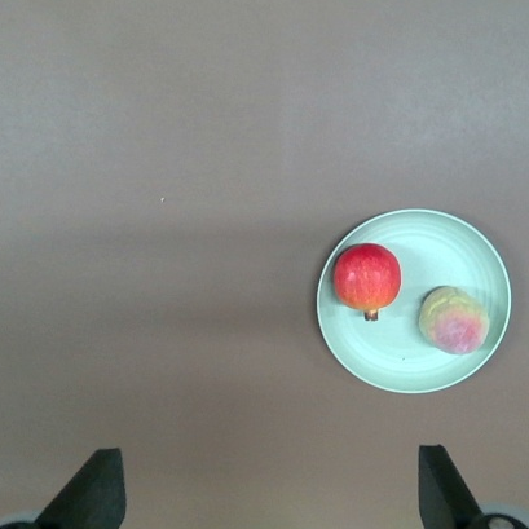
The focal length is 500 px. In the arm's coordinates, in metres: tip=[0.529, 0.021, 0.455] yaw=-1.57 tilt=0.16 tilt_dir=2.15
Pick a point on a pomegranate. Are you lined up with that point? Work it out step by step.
Pomegranate: at (366, 274)
Spot straight below the gripper: (343, 247)
Gap right in the image: about 0.029 m
Gap up in the image: about -0.022 m
Image right, in the arm's axes = (cos(yaw), sin(yaw)) = (cos(-1.57), sin(-1.57)) = (0.001, -1.000)
Image up, in the arm's axes = (-sin(yaw), cos(yaw)) = (1.000, 0.001)
Move = gap right * image right + gap up * image up = 0.029 * (0.001, -1.000) + (-0.022) * (1.000, 0.001) = (-0.022, -0.029) m
New position = tip + move = (0.529, 0.021) + (-0.022, -0.029) = (0.507, -0.008) m
Length of the move = sqrt((-0.022)^2 + (-0.029)^2) = 0.036 m
Lined up (within 0.02 m)? 0.036 >= 0.02, so no
